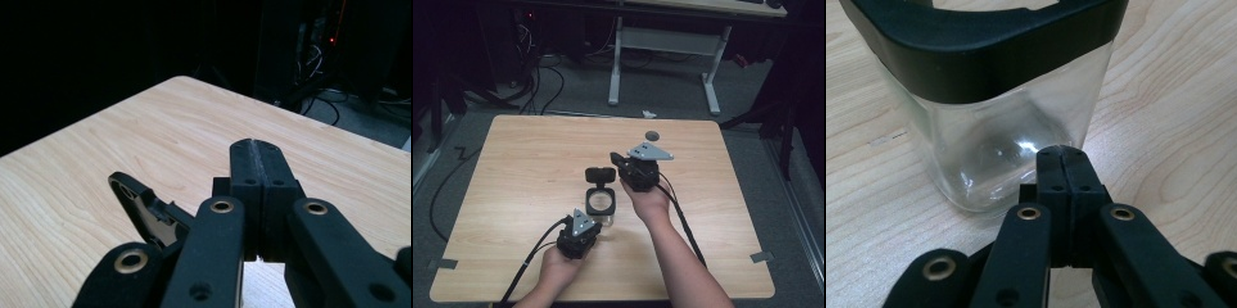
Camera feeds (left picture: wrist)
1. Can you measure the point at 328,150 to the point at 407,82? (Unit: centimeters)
154.2 cm
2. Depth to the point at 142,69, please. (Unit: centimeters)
119.1 cm
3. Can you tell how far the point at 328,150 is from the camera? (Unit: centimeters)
36.7 cm
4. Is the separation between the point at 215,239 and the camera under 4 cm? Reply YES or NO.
NO
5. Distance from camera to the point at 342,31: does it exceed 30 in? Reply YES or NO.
YES
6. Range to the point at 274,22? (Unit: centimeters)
121.6 cm
